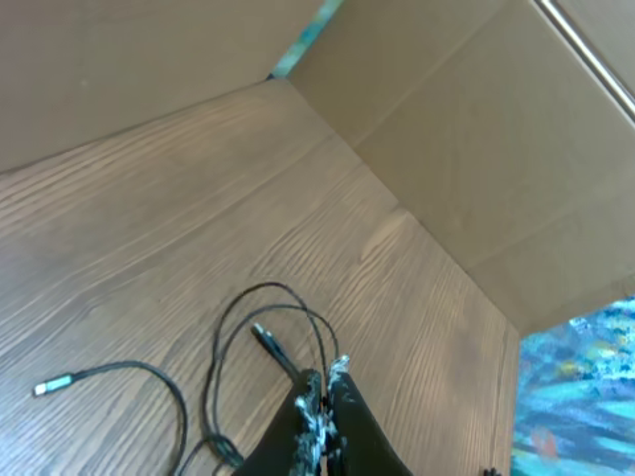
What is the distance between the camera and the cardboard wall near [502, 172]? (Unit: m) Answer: 0.83 metres
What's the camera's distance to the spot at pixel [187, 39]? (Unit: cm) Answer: 54 centimetres
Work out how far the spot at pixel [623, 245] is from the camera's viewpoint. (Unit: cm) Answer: 79 centimetres
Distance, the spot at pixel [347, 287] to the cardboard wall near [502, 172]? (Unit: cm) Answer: 40 centimetres
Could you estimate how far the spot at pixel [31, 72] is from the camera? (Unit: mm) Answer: 387 millimetres
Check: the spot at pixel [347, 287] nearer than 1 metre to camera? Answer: Yes
